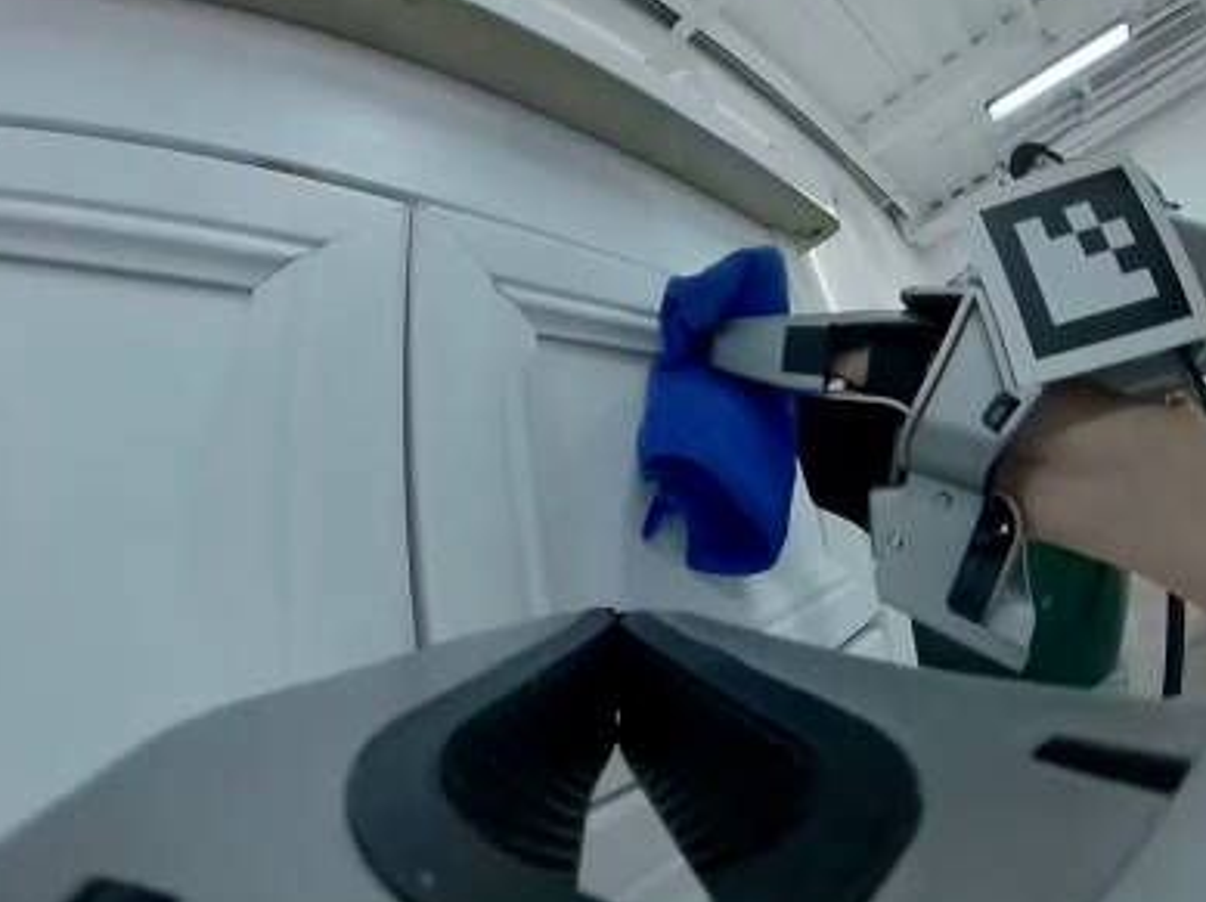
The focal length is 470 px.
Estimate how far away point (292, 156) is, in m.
0.148
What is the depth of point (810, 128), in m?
2.608
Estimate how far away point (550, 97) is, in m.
0.239
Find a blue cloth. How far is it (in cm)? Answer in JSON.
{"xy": [720, 438], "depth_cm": 19.1}
